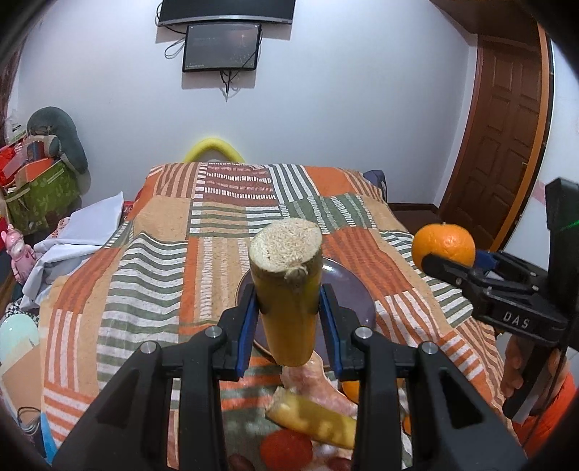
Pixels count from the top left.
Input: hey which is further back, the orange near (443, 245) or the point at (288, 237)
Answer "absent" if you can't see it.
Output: the orange near (443, 245)
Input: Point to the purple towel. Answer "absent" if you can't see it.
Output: absent
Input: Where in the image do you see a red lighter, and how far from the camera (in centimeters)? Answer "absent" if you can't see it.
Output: absent
